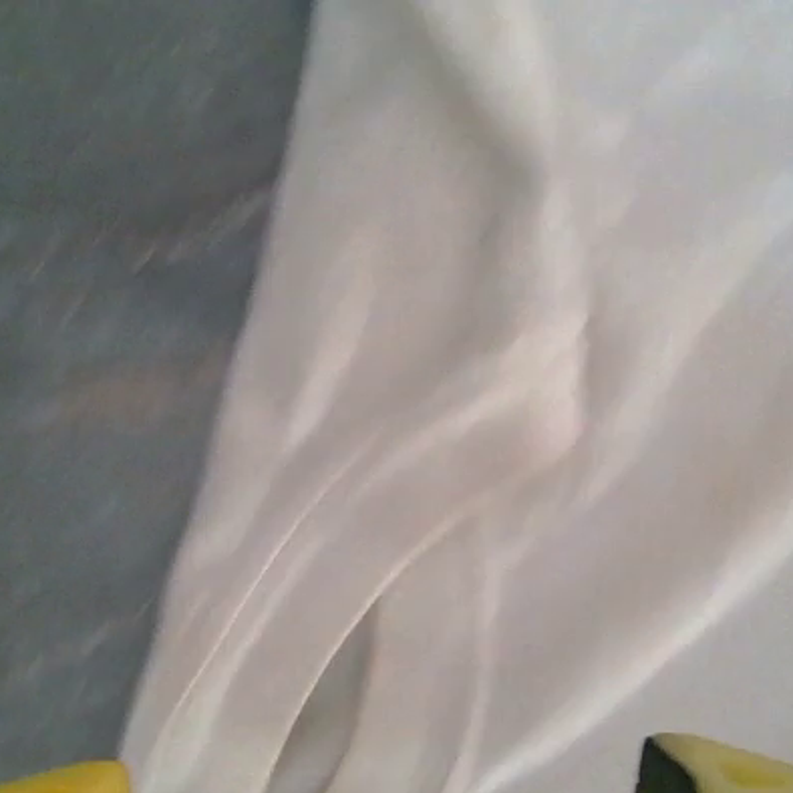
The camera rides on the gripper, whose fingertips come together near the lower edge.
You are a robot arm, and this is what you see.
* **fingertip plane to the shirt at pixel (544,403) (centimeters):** 9.0
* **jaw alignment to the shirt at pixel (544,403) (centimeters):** 3.4 to the right; 1.4 up
